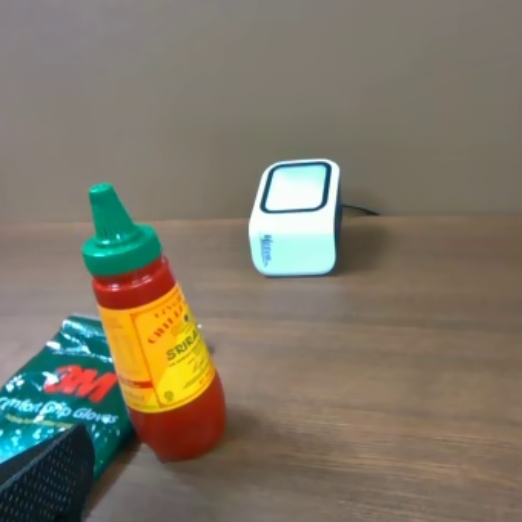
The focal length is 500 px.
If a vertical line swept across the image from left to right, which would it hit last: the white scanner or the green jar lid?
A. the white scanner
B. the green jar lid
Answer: A
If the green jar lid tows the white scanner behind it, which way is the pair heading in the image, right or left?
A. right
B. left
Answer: B
